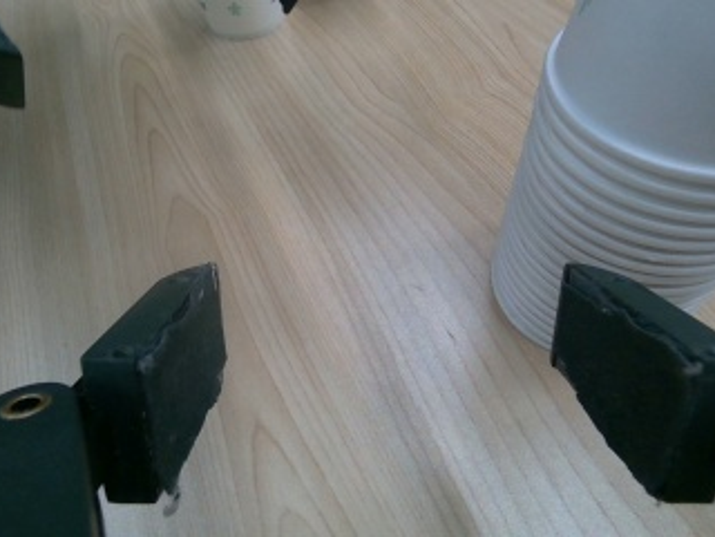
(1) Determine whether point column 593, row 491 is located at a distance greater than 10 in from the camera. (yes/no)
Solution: No.
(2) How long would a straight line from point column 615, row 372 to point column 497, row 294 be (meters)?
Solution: Roughly 0.117 m in a straight line.
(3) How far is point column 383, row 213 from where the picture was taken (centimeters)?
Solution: Looks like 22.7 cm.
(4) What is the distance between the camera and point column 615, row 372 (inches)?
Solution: 3.1 in from the camera.
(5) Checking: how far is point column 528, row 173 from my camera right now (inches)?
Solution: I'd estimate 5.8 in.
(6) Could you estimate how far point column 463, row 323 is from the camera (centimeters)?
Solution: I'd say 19.3 cm.
